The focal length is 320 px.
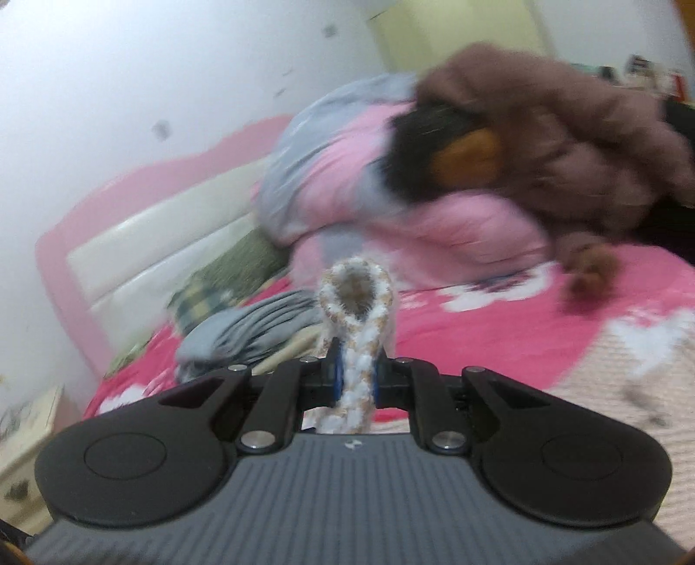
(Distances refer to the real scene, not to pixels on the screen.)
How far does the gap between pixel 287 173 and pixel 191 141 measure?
0.719m

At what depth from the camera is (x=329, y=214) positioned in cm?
67.4

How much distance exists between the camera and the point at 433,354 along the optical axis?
50.3 centimetres

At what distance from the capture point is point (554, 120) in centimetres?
44.4

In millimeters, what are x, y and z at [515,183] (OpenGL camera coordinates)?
(288, 169, -518)

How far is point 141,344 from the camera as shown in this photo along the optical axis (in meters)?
0.918

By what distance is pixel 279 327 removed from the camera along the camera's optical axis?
573 millimetres

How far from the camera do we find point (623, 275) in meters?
0.436

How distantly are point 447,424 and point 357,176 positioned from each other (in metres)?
0.602

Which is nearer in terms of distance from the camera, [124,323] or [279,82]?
[124,323]

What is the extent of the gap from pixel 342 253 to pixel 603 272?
51.1cm

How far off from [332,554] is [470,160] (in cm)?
57.2

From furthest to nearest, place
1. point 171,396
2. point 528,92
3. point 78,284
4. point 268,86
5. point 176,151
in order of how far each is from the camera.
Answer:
point 268,86 → point 176,151 → point 78,284 → point 528,92 → point 171,396

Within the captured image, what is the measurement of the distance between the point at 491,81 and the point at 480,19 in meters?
1.462

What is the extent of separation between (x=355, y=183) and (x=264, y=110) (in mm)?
1067

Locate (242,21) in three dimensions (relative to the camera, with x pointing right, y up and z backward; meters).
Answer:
(-0.606, 1.361, -1.242)

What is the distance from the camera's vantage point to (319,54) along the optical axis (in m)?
1.568

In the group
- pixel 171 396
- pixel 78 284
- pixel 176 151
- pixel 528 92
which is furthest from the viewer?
pixel 176 151

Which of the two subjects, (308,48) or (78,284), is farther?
(308,48)

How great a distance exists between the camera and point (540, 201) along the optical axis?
1.683ft

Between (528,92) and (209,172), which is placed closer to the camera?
(528,92)

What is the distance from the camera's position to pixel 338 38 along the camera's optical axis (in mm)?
1648

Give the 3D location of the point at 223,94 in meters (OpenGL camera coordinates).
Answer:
(-0.612, 0.838, -1.229)
